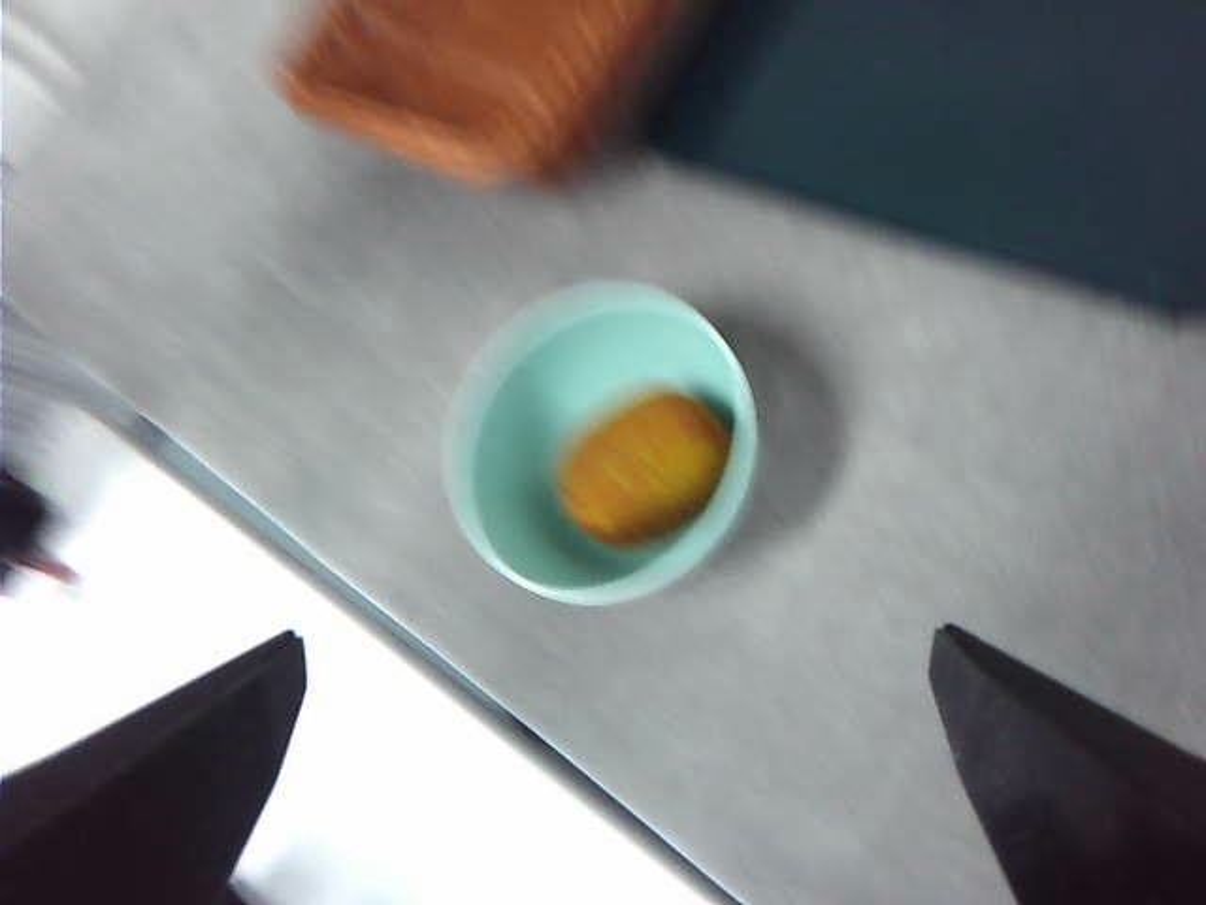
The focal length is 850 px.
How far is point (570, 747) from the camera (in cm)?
34.0
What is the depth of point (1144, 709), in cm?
26.8
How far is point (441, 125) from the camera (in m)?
0.461
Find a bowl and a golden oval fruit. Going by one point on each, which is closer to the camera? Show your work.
Bowl: at (505, 444), depth: about 34.6 cm
Golden oval fruit: at (645, 464), depth: about 31.1 cm
Depths: 31.1 < 34.6
Answer: golden oval fruit
